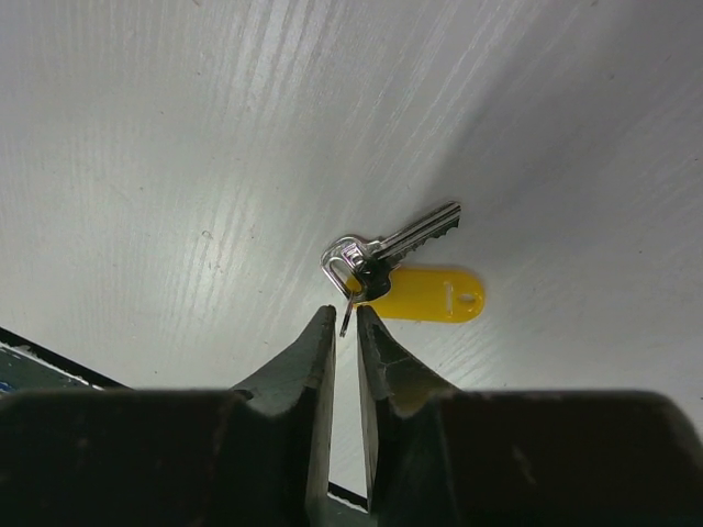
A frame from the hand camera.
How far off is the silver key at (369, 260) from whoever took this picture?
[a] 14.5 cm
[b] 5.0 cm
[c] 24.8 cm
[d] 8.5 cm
[a] 14.5 cm

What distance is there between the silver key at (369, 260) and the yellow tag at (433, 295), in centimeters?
2.5 cm.

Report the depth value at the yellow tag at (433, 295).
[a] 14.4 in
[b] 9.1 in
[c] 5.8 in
[c] 5.8 in

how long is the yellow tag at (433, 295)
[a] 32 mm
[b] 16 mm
[a] 32 mm

